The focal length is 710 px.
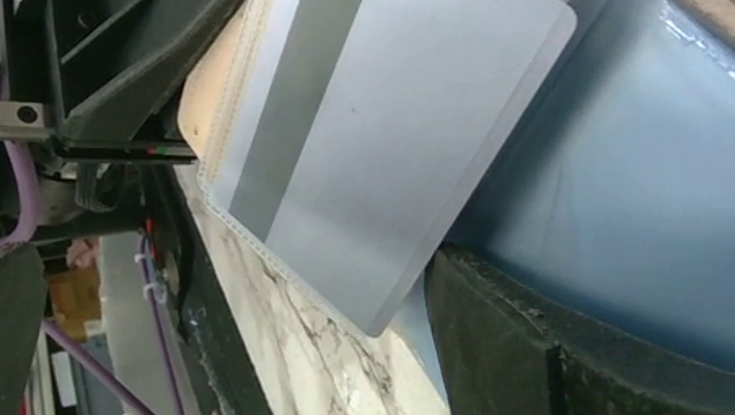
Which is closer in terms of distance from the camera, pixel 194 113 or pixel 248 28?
pixel 248 28

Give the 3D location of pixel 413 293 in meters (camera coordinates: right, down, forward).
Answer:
(0.009, 0.019, 0.162)

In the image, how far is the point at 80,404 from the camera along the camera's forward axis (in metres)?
2.165

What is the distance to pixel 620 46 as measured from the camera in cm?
11.3

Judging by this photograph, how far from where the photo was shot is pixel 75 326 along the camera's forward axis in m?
2.406

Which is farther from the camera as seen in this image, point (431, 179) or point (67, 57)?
point (67, 57)

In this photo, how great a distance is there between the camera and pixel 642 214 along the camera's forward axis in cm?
11.6

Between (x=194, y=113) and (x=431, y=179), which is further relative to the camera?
(x=194, y=113)

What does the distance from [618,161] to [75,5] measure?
0.168 meters

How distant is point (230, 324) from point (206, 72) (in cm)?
23.4

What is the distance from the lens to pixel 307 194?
5.88 inches

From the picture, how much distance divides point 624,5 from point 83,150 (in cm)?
16.0

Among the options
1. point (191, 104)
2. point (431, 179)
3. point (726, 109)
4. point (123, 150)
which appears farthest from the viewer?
point (123, 150)

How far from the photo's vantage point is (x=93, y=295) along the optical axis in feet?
8.352

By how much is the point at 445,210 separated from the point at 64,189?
20.1cm

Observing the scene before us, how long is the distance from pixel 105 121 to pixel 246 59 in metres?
0.066

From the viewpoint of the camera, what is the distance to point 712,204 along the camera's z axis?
0.108 metres

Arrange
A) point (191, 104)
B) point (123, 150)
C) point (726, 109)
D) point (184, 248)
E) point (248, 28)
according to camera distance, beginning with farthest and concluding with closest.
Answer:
point (184, 248)
point (123, 150)
point (191, 104)
point (248, 28)
point (726, 109)

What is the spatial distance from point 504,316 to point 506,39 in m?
0.041

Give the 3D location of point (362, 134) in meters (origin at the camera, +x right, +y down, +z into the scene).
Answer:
(-0.001, -0.014, 0.134)

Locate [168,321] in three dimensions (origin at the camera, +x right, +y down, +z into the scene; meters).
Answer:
(-0.154, 0.088, 0.535)

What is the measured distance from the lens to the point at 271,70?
14.5 cm

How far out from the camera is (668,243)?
0.372 ft
